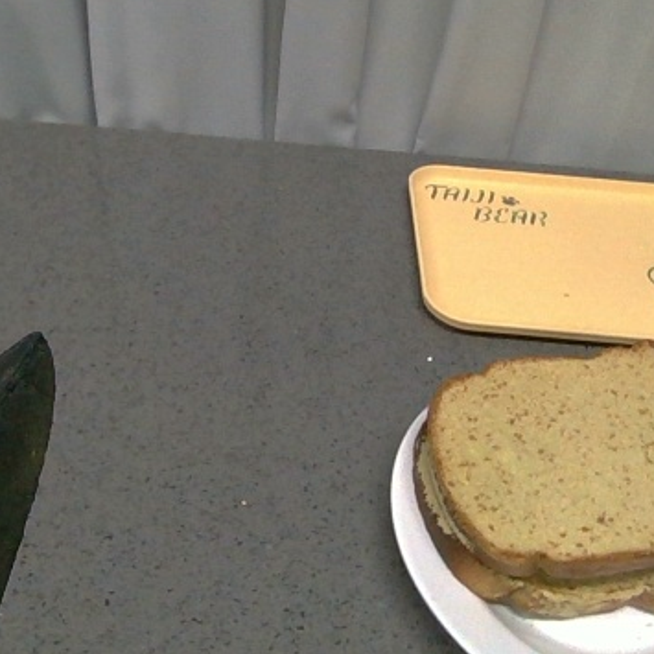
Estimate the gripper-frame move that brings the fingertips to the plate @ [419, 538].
right: 2.1 in, down: 9.7 in and forward: 6.1 in
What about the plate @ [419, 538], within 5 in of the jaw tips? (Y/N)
N
